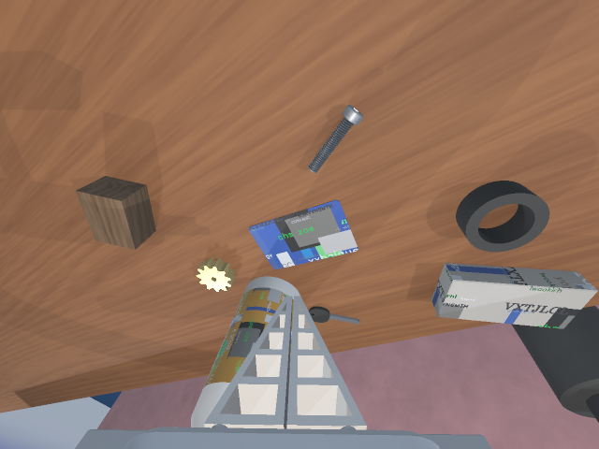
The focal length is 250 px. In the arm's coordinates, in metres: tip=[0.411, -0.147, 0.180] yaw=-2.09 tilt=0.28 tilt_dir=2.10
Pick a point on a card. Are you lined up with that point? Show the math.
Card: pixel (305, 236)
Where the gripper would land: (309, 224)
Gap right in the image ≈ -0.003 m
Gap up in the image ≈ -0.013 m
Image right, in the arm's axes = (cos(yaw), sin(yaw)) = (cos(-2.09), sin(-2.09)) = (-0.496, -0.868)
Image up, in the arm's axes = (-sin(yaw), cos(yaw)) = (0.868, -0.496)
Move = gap right * image right + gap up * image up = -0.003 * (-0.496, -0.868) + (-0.013) * (0.868, -0.496) = (-0.010, 0.009) m
Target = tip + move = (0.411, -0.147) + (-0.010, 0.009) = (0.401, -0.138) m
Distance to move = sqrt((-0.010)^2 + 0.009^2) = 0.013 m
Lined up (within 0.02 m)? 0.013 < 0.02, so yes
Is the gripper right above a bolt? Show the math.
Bolt: pixel (336, 137)
Where the gripper would land: (309, 224)
Gap right in the image ≈ 0.017 m
Gap up in the image ≈ 0.075 m
Image right, in the arm's axes = (cos(yaw), sin(yaw)) = (cos(-2.09), sin(-2.09)) = (-0.496, -0.868)
Image up, in the arm's axes = (-sin(yaw), cos(yaw)) = (0.868, -0.496)
Move = gap right * image right + gap up * image up = 0.017 * (-0.496, -0.868) + 0.075 * (0.868, -0.496) = (0.057, -0.052) m
Target = tip + move = (0.411, -0.147) + (0.057, -0.052) = (0.468, -0.199) m
Distance to move = sqrt(0.057^2 + (-0.052)^2) = 0.077 m
Lined up (within 0.02 m)? 0.077 >= 0.02, so no
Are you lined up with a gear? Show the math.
Gear: pixel (215, 274)
Where the gripper would land: (309, 224)
Gap right in the image ≈ -0.091 m
Gap up in the image ≈ -0.062 m
Image right, in the arm's axes = (cos(yaw), sin(yaw)) = (cos(-2.09), sin(-2.09)) = (-0.496, -0.868)
Image up, in the arm's axes = (-sin(yaw), cos(yaw)) = (0.868, -0.496)
Move = gap right * image right + gap up * image up = -0.091 * (-0.496, -0.868) + (-0.062) * (0.868, -0.496) = (-0.009, 0.110) m
Target = tip + move = (0.411, -0.147) + (-0.009, 0.110) = (0.402, -0.037) m
Distance to move = sqrt((-0.009)^2 + 0.110^2) = 0.110 m
Lined up (within 0.02 m)? 0.110 >= 0.02, so no
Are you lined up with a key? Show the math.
Key: pixel (325, 315)
Where the gripper would land: (309, 224)
Gap right in the image ≈ 0.022 m
Gap up in the image ≈ -0.117 m
Image right, in the arm's axes = (cos(yaw), sin(yaw)) = (cos(-2.09), sin(-2.09)) = (-0.496, -0.868)
Image up, in the arm's axes = (-sin(yaw), cos(yaw)) = (0.868, -0.496)
Move = gap right * image right + gap up * image up = 0.022 * (-0.496, -0.868) + (-0.117) * (0.868, -0.496) = (-0.112, 0.039) m
Target = tip + move = (0.411, -0.147) + (-0.112, 0.039) = (0.299, -0.108) m
Distance to move = sqrt((-0.112)^2 + 0.039^2) = 0.119 m
Lined up (within 0.02 m)? 0.119 >= 0.02, so no
